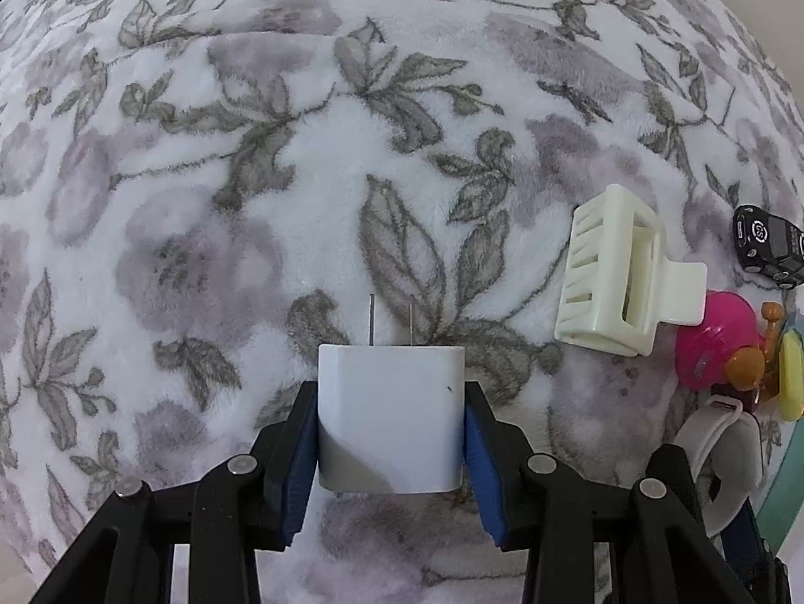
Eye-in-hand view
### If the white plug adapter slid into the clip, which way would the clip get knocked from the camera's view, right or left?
Right.

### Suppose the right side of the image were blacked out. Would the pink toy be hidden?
Yes.

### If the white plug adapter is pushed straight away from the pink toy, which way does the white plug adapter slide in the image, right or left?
Left.

